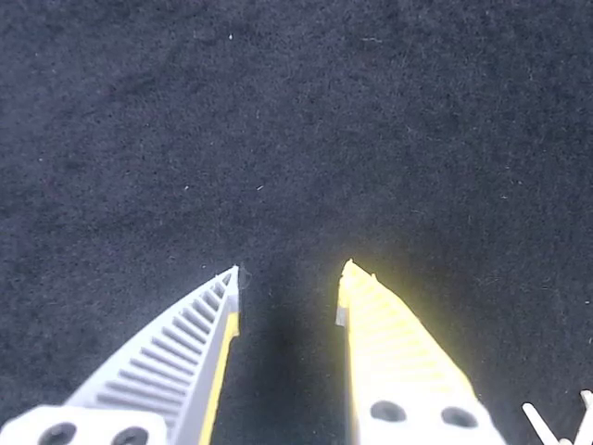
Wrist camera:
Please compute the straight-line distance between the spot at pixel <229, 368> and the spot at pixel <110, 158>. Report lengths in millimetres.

Best guess: 88 millimetres.

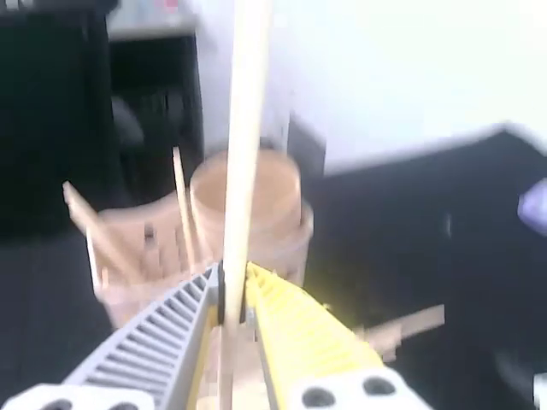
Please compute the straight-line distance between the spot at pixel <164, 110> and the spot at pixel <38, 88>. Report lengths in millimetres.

Best guess: 981 millimetres.

